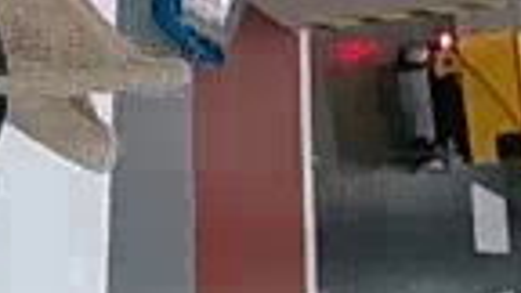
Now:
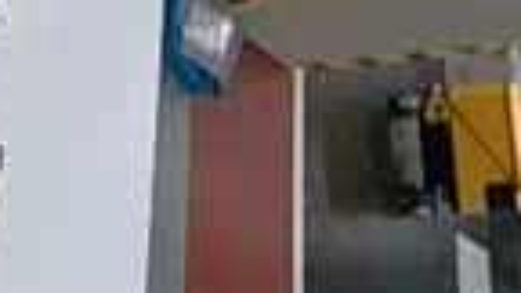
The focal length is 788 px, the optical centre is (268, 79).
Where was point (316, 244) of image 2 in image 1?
[328, 201]
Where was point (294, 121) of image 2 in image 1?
[301, 81]
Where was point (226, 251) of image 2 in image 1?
[235, 214]
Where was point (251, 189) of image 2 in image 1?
[258, 152]
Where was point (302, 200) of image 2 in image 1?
[311, 160]
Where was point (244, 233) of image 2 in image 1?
[253, 195]
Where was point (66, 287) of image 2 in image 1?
out of view
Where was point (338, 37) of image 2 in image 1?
out of view
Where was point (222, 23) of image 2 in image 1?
out of view
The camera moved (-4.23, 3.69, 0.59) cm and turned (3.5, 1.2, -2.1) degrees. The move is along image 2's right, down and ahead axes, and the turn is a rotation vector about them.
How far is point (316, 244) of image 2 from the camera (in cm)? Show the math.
In image 1: (328, 201)
Lens distortion: small
Without the rotation = (328, 201) rotated by (-3.5, -1.2, 2.1) degrees = (307, 252)
Parallax in x = 307 - 316 = -9 px, too small to triangulate
Depth by eye ~ 332.7 cm
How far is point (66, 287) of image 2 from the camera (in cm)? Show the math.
In image 1: out of view, so can't triangulate
Depth by eye ~ 37.3 cm
